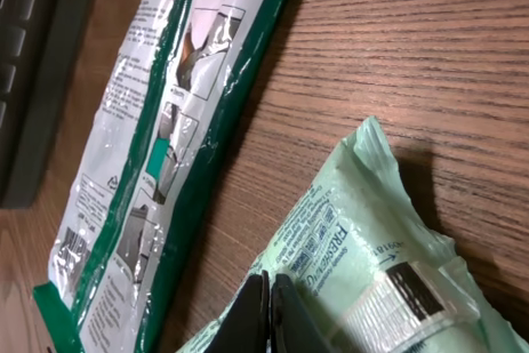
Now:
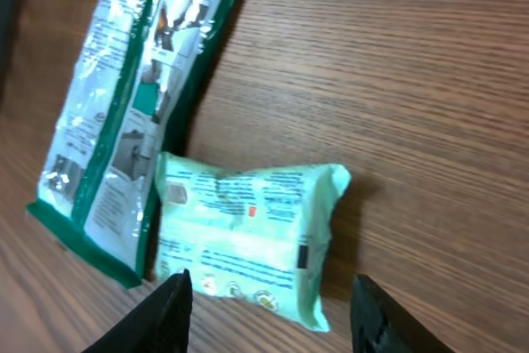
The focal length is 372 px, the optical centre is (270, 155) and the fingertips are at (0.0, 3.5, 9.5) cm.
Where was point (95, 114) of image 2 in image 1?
[108, 178]
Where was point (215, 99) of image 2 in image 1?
[248, 167]
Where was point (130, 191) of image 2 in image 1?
[130, 297]
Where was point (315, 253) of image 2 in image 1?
out of view
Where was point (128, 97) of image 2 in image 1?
[143, 157]
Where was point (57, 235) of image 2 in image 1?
[53, 339]
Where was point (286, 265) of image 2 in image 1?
out of view
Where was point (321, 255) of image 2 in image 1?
out of view
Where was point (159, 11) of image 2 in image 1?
[183, 37]
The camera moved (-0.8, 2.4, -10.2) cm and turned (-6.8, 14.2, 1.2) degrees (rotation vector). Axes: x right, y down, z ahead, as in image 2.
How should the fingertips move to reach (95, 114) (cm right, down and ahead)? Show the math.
Same point in image 1: (108, 178)
Lens distortion: small
Corrected for the turn = (108, 178) rotated by (6.8, -14.2, -1.2) degrees = (-18, 139)
Shift in x = -18 − 95 = -113 px
Pixels from centre = -18 − 270 = -288 px
Depth = (focal length × move right − pixels from centre × move ahead) / shift = (372 × (-0.8) − (-288) × (-10.2)) / (-113) = (-297.6 − 2937.6) / (-113) = -3235.2 / (-113) = 28.6 cm
Right of the camera = (x − centre x) × depth / focal length = (95 − 270) × 28.6 / 372 = -13.5 cm
Down from the camera = (y − centre y) × depth / focal length = (114 − 155) × 28.6 / 372 = -3.2 cm
Offset = (right, down, depth) − fingertips = (-13.5, -3.2, 28.6) − (0.0, 3.5, 9.5) = (-13.5, -6.7, 19.1) cm
Would closing now pinch that exact spot? no
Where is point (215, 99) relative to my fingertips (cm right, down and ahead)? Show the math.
Same point in image 1: (248, 167)
Lens distortion: small
Corrected for the turn = (248, 167) rotated by (6.8, -14.2, -1.2) degrees = (152, 124)
Shift in x = 152 − 215 = -63 px
Pixels from centre = 152 − 270 = -118 px
Depth = (focal length × move right − pixels from centre × move ahead) / shift = (372 × (-0.8) − (-118) × (-10.2)) / (-63) = (-297.6 − 1203.6) / (-63) = -1501.2 / (-63) = 23.8 cm
Right of the camera = (x − centre x) × depth / focal length = (215 − 270) × 23.8 / 372 = -3.5 cm
Down from the camera = (y − centre y) × depth / focal length = (99 − 155) × 23.8 / 372 = -3.6 cm
Offset = (right, down, depth) − fingertips = (-3.5, -3.6, 23.8) − (0.0, 3.5, 9.5) = (-3.5, -7.1, 14.3) cm
Would closing now pinch that exact spot? no
